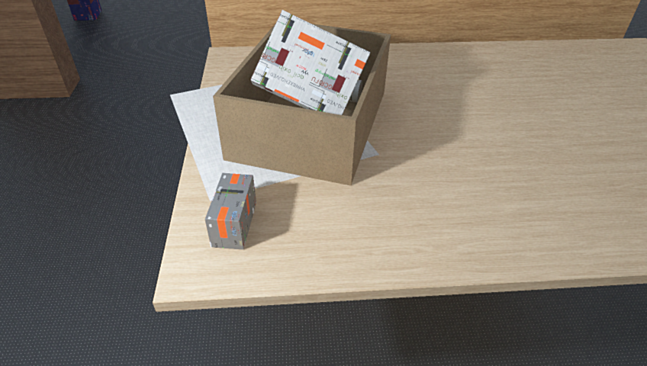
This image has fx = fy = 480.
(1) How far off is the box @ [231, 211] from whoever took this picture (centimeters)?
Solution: 85.6
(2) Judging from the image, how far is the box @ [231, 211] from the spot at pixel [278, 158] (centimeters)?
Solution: 21.8
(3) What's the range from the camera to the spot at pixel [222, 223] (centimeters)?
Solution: 84.5
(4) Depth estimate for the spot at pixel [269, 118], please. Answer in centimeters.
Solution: 97.0
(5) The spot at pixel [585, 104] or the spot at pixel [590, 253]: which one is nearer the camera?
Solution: spot at pixel [590, 253]
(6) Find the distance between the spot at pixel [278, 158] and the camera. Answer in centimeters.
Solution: 103.5
